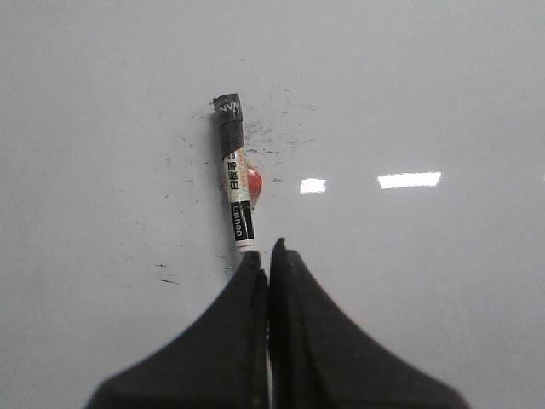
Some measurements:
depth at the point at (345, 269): 32.3 cm
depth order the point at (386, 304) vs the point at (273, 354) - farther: The point at (386, 304)
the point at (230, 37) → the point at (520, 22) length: 23.3 cm
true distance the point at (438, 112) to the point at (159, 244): 24.2 cm
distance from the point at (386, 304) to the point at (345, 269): 4.0 cm
